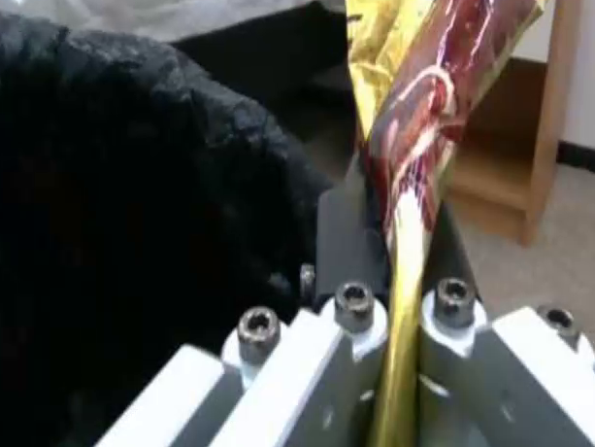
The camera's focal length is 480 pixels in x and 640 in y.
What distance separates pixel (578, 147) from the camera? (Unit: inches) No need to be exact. Approximately 45 inches.
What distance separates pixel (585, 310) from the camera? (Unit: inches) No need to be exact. 30 inches from the camera.
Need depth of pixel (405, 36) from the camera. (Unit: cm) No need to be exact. I'd say 14 centimeters.
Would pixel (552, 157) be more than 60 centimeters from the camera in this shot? Yep
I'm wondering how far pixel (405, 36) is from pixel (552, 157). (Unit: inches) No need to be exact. ~41 inches
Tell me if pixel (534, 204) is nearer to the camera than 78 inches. Yep
